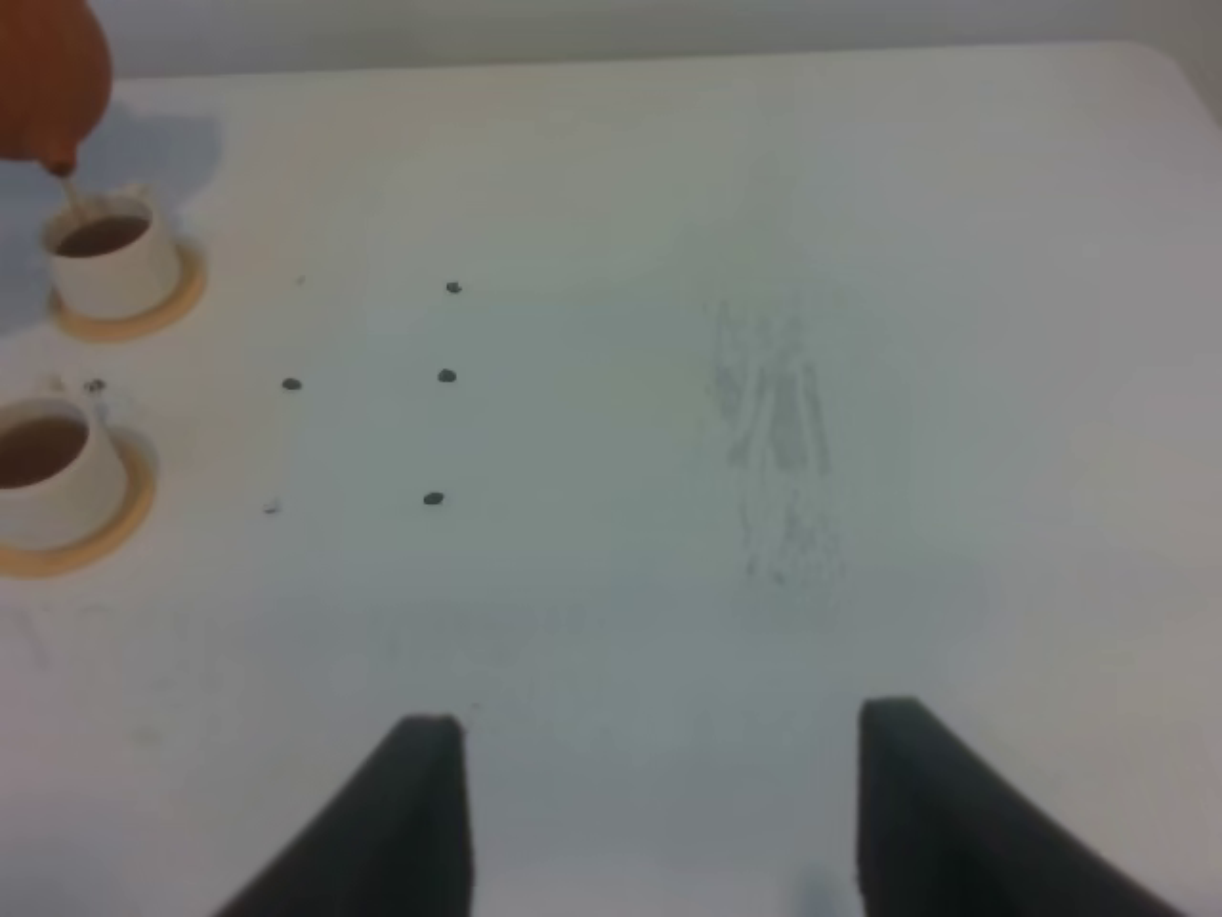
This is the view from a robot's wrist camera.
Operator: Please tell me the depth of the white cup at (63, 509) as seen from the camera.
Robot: 16.4 inches
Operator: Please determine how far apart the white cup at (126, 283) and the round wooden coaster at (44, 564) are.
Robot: 5.6 inches
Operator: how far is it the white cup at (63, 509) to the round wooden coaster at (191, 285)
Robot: 6.2 inches
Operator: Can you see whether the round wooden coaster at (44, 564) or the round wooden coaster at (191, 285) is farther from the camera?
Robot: the round wooden coaster at (191, 285)
